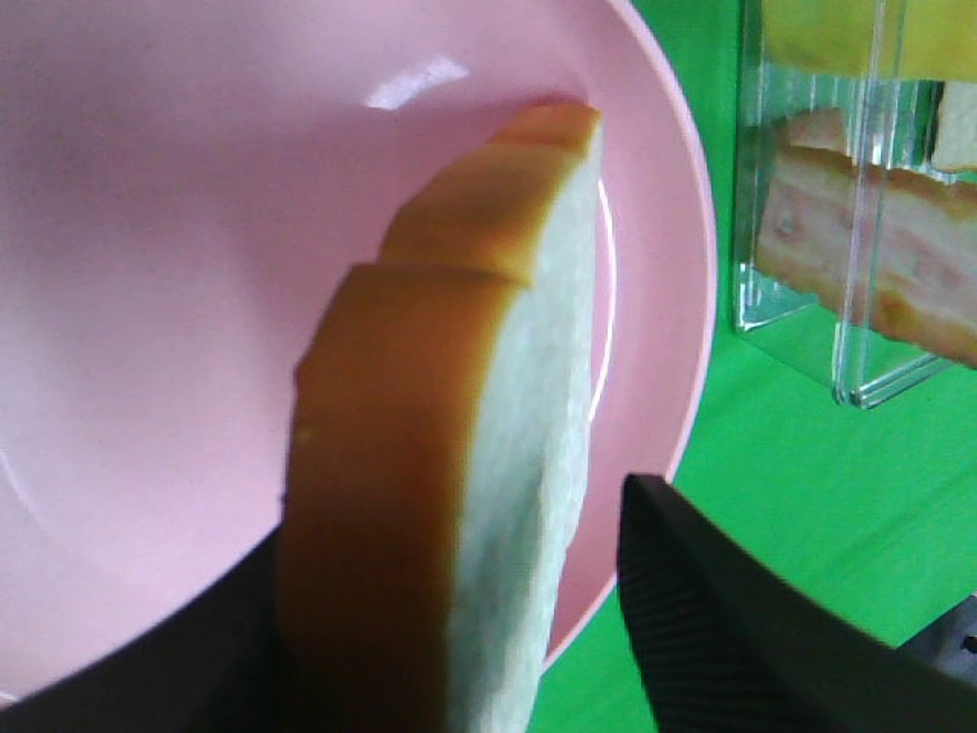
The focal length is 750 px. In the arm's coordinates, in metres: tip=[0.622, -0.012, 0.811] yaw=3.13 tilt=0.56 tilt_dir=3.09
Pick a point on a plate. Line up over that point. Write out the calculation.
Plate: at (205, 156)
Spot straight below the gripper: (325, 374)
Offset right in the image ≈ -0.021 m
Offset up in the image ≈ 0.050 m
Image right, in the arm's axes = (cos(yaw), sin(yaw)) = (cos(3.13), sin(3.13)) = (-1.000, 0.012)
Image up, in the arm's axes = (-sin(yaw), cos(yaw)) = (-0.012, -1.000)
Move = offset right × image right + offset up × image up = -0.021 × (-1.000, 0.012) + 0.050 × (-0.012, -1.000) = (0.020, -0.050) m
Goal = tip + move = (0.622, -0.012) + (0.020, -0.050) = (0.642, -0.062) m
Length of the move = √(0.020² + (-0.050)²) = 0.054 m
Lined up before moving (within 0.02 m)? 0.054 ≥ 0.02, so no
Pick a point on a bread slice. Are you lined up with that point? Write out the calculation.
Bread slice: at (438, 454)
Spot straight below the gripper: (325, 374)
Offset right in the image ≈ -0.027 m (measured in the arm's xy plane; from this camera angle, the point appears right of the landing spot)
Offset up in the image ≈ 0.040 m (measured in the arm's xy plane; from this camera angle, the point appears below the landing spot)
Image right, in the arm's axes = (cos(yaw), sin(yaw)) = (cos(3.13), sin(3.13)) = (-1.000, 0.012)
Image up, in the arm's axes = (-sin(yaw), cos(yaw)) = (-0.012, -1.000)
Move = offset right × image right + offset up × image up = -0.027 × (-1.000, 0.012) + 0.040 × (-0.012, -1.000) = (0.027, -0.040) m
Goal = tip + move = (0.622, -0.012) + (0.027, -0.040) = (0.649, -0.052) m
Length of the move = √(0.027² + (-0.040)²) = 0.048 m
Lined up (within 0.02 m)? 0.048 ≥ 0.02, so no
